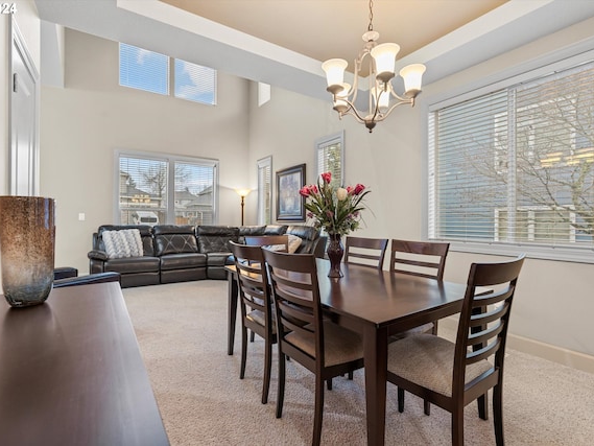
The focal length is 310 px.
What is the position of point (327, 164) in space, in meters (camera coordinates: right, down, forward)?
(0.49, -0.93, 4.90)

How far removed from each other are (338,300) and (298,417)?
786 millimetres

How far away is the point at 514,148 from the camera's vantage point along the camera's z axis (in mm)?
2669

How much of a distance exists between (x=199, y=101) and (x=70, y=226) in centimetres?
353

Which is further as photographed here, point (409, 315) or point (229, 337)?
point (229, 337)

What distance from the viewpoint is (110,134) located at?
588cm

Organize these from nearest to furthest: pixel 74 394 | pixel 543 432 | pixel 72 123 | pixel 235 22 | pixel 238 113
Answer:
pixel 74 394 → pixel 543 432 → pixel 235 22 → pixel 72 123 → pixel 238 113

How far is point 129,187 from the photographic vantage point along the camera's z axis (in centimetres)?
613

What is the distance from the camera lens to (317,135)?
5.08m

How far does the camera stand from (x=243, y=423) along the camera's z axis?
1669mm

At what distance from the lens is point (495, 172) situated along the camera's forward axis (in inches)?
111

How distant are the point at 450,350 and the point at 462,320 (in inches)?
15.3

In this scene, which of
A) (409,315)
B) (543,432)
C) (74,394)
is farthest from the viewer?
(543,432)

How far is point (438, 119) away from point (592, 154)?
1390 mm

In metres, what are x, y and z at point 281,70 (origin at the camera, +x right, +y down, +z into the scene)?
(-0.16, -1.59, 3.21)

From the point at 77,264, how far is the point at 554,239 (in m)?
6.79

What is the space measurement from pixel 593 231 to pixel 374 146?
236cm

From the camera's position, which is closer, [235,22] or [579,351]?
[579,351]

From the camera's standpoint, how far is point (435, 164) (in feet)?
10.9

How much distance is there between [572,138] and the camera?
232 centimetres

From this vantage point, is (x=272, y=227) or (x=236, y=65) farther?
(x=272, y=227)

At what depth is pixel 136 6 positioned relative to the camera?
233 centimetres

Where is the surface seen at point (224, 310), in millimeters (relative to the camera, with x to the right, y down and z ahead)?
(-860, 1054, 3718)
